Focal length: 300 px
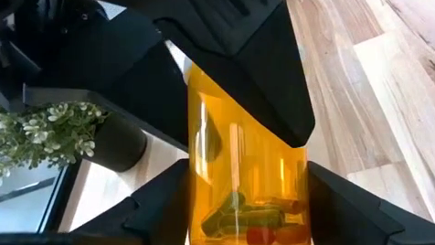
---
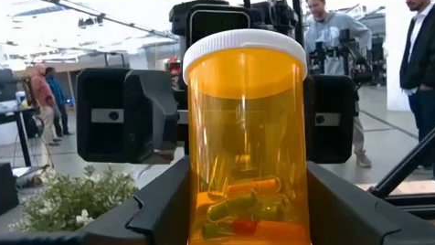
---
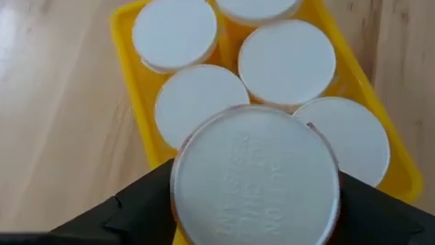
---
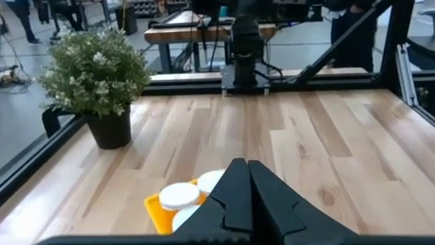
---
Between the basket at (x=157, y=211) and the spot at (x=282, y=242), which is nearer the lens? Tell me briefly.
The spot at (x=282, y=242), by the look of it.
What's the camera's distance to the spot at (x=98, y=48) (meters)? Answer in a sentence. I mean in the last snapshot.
The depth is 0.462 m.
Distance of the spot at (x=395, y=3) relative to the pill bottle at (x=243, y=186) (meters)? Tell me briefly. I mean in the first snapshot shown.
roughly 0.323 m
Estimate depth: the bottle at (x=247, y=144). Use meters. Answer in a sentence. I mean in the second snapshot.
I'd say 0.087 m.
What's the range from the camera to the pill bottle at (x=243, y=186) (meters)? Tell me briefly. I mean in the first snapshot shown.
Close to 0.085 m.
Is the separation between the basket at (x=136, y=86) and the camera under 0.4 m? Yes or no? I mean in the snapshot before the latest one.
Yes
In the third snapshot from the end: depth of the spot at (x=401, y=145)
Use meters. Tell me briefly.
3.327 m from the camera.
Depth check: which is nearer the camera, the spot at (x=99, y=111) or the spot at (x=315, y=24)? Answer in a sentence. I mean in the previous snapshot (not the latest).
The spot at (x=315, y=24) is nearer.
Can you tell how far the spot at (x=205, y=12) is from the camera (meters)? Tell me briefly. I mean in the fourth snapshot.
0.482 m or so.
